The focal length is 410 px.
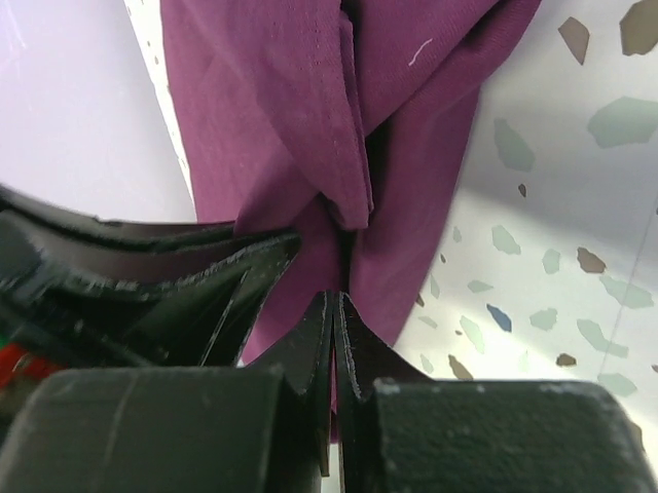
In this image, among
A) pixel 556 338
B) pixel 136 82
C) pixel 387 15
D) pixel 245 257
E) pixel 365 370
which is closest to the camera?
pixel 365 370

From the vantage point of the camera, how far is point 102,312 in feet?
0.31

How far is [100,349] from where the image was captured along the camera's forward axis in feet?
0.30

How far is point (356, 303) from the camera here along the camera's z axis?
20.8 cm

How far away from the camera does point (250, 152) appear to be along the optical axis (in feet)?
0.63

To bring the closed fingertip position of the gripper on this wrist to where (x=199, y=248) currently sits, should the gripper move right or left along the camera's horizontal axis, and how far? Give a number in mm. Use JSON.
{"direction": "left", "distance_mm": 45}

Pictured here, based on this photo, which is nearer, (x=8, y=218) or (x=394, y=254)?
(x=8, y=218)

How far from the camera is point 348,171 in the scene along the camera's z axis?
114 millimetres

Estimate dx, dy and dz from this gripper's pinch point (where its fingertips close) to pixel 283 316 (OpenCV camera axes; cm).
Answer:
(-2.8, 1.7, 7.1)

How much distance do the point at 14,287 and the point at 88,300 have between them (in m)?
0.02

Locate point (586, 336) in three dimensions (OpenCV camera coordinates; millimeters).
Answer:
(99, 33, 159)

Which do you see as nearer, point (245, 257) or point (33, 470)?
point (33, 470)

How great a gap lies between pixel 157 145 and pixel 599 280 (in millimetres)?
608

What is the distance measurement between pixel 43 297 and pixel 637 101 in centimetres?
15.6

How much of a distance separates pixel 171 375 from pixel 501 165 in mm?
154

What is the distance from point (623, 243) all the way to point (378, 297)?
0.11 metres

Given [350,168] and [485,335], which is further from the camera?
[485,335]

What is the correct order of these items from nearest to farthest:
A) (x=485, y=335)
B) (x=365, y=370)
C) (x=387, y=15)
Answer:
(x=365, y=370), (x=387, y=15), (x=485, y=335)

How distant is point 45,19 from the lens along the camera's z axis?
1.566 ft

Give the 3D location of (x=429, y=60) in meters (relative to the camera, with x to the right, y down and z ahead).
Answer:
(0.023, -0.048, 0.100)

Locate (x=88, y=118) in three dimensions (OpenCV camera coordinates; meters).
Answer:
(-0.334, -0.181, 0.538)

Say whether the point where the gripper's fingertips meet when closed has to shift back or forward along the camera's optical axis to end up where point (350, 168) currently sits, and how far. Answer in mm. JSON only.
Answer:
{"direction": "back", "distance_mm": 35}

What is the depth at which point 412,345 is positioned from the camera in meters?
0.27

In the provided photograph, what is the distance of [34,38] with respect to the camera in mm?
477

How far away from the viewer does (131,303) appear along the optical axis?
3.93 inches

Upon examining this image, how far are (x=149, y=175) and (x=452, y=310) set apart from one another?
0.54m

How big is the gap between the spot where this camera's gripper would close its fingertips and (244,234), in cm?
4.3
